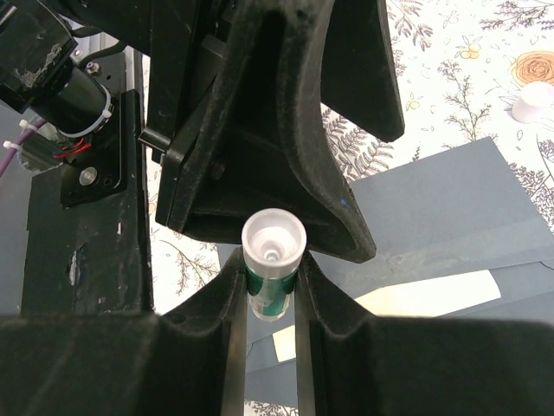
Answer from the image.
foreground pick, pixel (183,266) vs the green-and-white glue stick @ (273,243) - The green-and-white glue stick @ (273,243).
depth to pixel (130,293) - 27.5 centimetres.
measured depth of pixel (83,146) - 34.4 centimetres.
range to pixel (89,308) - 28.0 centimetres.
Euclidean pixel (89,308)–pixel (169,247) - 8.4 centimetres.
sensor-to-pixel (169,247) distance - 28.1 centimetres.
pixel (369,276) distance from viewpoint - 23.0 centimetres.
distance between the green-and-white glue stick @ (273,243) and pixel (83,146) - 31.7 centimetres.
